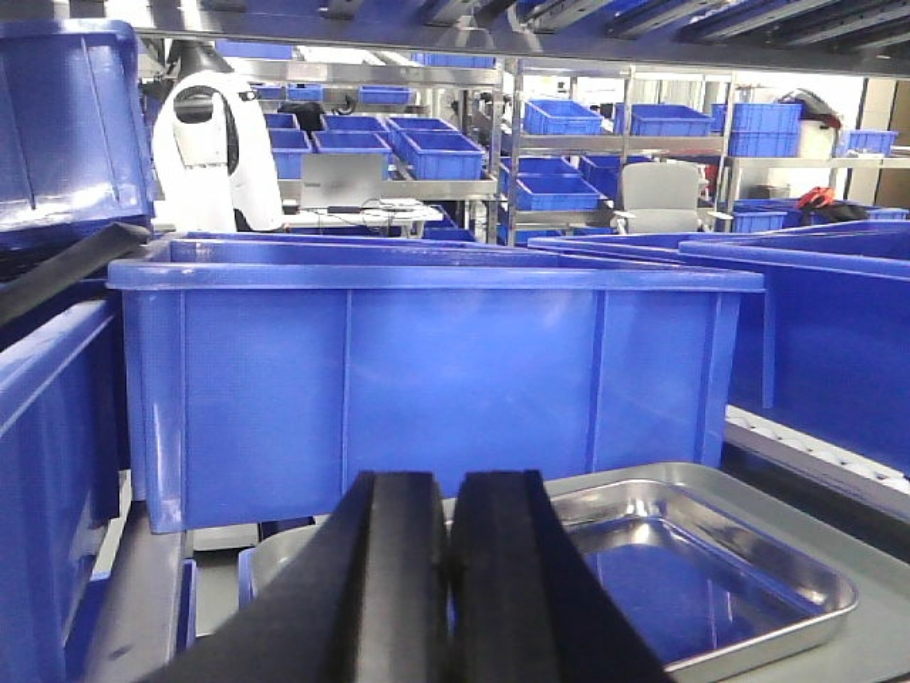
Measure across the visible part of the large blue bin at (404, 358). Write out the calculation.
Actual span ≈ 46.4 cm
Endpoints: (128, 392), (737, 319)
Span in pixels = √((737 − 128)² + (392 − 319)²) = 613 px
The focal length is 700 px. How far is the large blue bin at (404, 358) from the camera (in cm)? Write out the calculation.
Depth = focal length × actual span ÷ span in pixels = 700 × 46.4 ÷ 613 = 53.0 cm
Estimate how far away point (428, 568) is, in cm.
9.3
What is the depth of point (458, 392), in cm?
51.1
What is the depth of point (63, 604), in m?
0.337
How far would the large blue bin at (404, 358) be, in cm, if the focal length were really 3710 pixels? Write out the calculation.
Depth = focal length × actual span ÷ span in pixels = 3710 × 46.4 ÷ 613 = 280.8 cm
